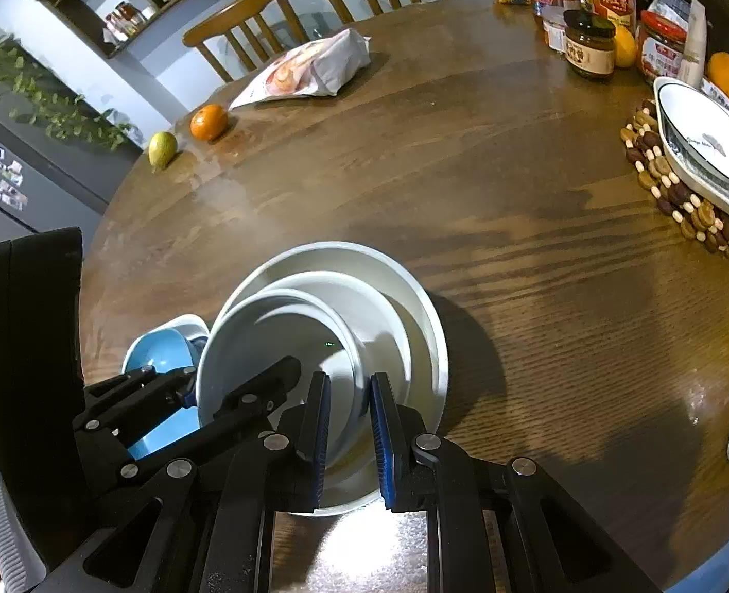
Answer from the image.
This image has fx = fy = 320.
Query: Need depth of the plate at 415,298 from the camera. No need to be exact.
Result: Maybe 6 in.
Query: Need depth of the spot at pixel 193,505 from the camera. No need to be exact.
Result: Maybe 2 in.
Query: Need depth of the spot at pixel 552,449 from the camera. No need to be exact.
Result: Maybe 5 in.
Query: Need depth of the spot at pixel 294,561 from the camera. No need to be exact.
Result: Maybe 6 in.
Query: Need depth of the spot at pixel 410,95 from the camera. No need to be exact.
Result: Maybe 11 in.
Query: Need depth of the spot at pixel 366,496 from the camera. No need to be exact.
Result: Maybe 4 in.
